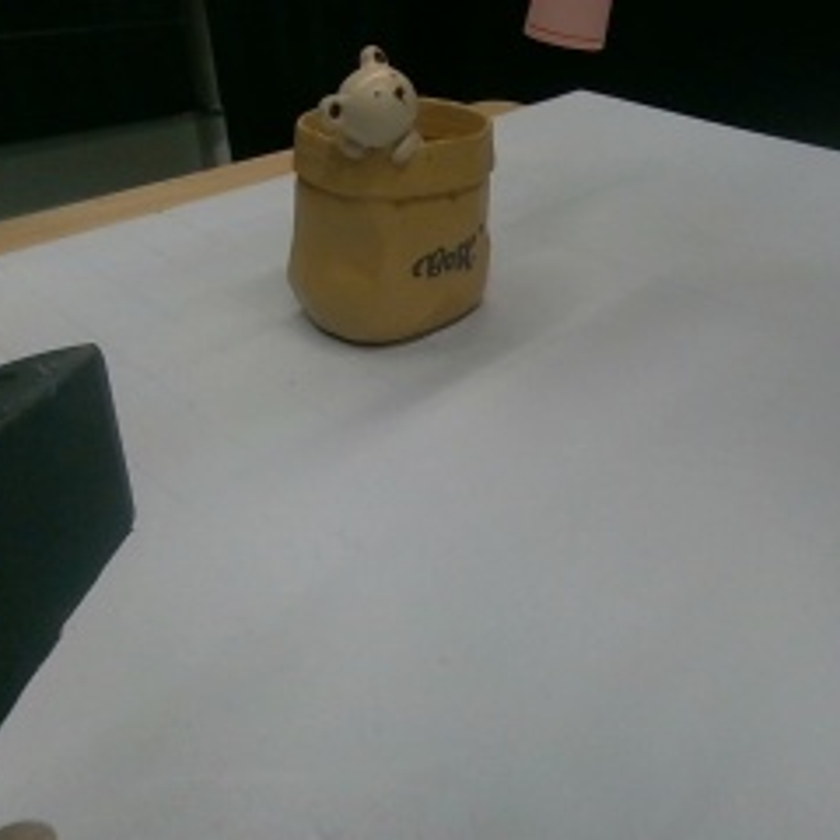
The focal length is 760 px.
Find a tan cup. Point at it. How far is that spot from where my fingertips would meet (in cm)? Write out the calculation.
Where the fingertips would meet: pixel (500, 388), depth ≈ 10.8 cm
Tan cup: pixel (390, 243), depth ≈ 28.0 cm
Forward = object depth − fingertip depth = 28.0 − 10.8 = 17.2 cm
Right of the fingertips ≈ -3.3 cm
Down from the fingertips ≈ -6.1 cm
Straight-line distance = √(forward² + right² + down²) = √(17.2² + (-3.3)² + (-6.1)²) = 18.5 cm
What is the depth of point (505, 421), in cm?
26.7
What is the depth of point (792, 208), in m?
0.456
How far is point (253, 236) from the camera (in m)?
0.396
